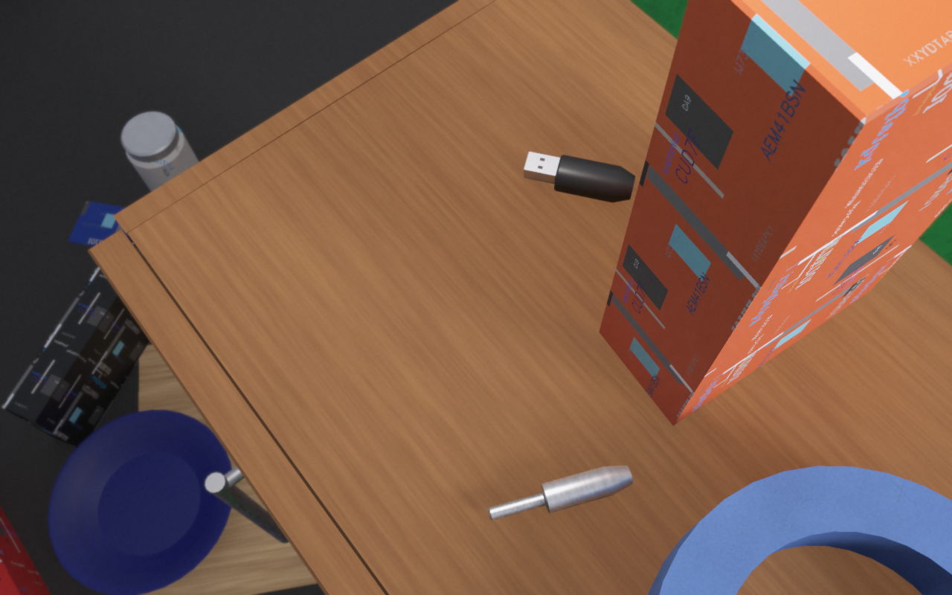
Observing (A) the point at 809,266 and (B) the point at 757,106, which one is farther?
(A) the point at 809,266

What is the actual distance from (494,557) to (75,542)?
2.175 ft

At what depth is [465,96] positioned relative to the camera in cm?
33.2

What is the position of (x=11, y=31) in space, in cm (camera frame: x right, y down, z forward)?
(-59.4, -34.0, 107.5)

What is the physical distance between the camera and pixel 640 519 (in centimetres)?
26.0

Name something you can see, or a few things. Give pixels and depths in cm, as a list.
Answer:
- plate (138,503): 80.6 cm

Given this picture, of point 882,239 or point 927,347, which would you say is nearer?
point 882,239

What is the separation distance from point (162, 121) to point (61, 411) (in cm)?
30.2

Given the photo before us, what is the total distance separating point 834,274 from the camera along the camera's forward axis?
0.724ft

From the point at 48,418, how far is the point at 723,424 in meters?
0.686

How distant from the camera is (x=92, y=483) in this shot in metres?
0.810

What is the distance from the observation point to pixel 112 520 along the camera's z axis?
0.799 meters

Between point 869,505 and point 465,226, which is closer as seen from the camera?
point 869,505

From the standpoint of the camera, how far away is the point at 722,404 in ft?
0.901

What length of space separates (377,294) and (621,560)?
12.0 centimetres

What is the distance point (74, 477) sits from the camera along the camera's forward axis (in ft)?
2.640

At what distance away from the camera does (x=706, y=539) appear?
233 mm

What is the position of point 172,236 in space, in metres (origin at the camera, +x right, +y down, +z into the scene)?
(-0.111, -0.022, 0.308)
